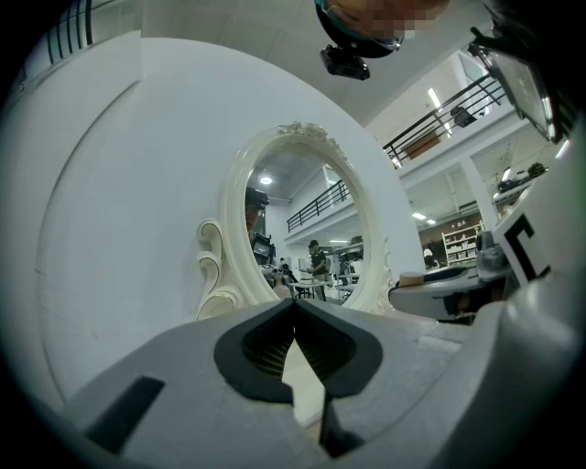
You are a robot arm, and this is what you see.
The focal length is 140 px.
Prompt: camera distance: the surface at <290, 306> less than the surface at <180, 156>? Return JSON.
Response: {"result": true}

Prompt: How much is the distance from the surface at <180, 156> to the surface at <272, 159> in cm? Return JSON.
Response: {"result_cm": 24.0}

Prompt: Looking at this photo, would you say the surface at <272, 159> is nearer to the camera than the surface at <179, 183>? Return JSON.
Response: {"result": false}

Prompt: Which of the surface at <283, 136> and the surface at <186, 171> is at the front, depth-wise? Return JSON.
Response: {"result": "surface at <186, 171>"}

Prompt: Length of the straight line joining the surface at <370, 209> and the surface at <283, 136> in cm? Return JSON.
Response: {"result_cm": 38.5}

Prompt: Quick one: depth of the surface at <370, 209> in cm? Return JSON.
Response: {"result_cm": 46.7}

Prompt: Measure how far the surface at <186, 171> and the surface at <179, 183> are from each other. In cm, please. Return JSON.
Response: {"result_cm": 3.5}

